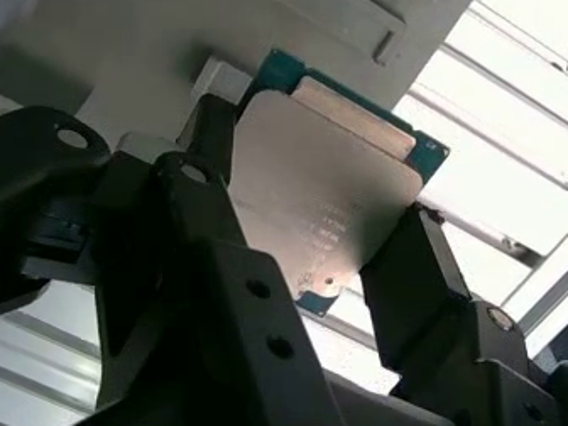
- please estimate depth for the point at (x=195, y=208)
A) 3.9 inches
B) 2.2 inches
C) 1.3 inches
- A) 3.9 inches
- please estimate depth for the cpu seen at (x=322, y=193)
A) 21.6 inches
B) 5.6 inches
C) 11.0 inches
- B) 5.6 inches
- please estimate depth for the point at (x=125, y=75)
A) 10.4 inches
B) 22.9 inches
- A) 10.4 inches
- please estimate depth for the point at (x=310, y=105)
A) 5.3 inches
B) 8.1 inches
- A) 5.3 inches
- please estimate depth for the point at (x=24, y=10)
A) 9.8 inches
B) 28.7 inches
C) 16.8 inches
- A) 9.8 inches
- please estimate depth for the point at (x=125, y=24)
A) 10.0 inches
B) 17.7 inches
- A) 10.0 inches
